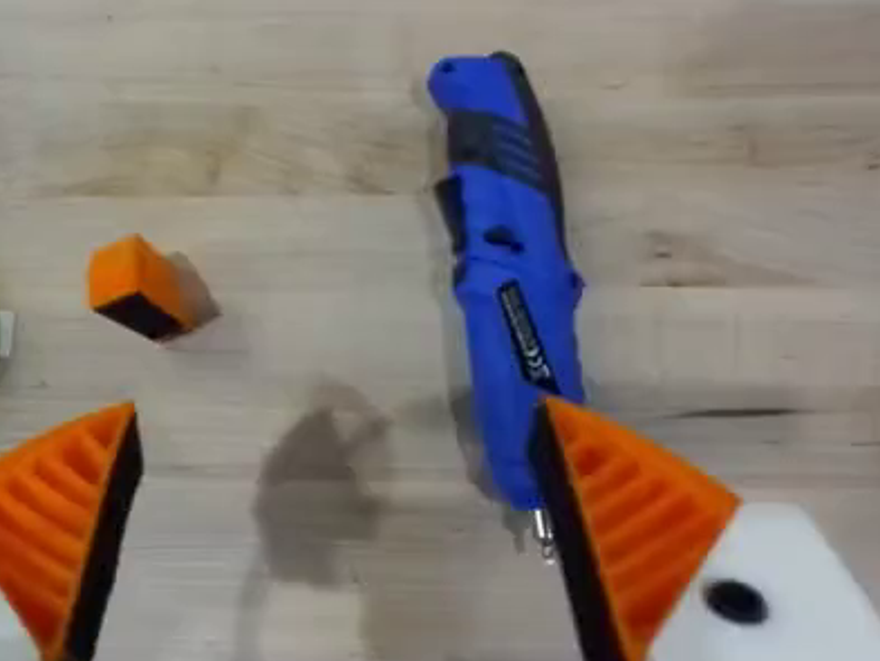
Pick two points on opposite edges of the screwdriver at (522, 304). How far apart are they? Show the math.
True size: about 5.1 cm
Edge pixels: (464, 316), (581, 294)
Size in the image = sqrt((581 - 464)^2 + (316 - 294)^2) = 119 px
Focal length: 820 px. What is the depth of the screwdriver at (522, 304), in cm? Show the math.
Distance from the camera = focal length * true size / size in the image = 820 * 5.1 / 119 = 35.1 cm
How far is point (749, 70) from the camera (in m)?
0.392
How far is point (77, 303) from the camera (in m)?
0.402
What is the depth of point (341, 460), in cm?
38.6
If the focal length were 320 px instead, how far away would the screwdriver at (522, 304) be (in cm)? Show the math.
Distance from the camera = focal length * true size / size in the image = 320 * 5.1 / 119 = 13.7 cm
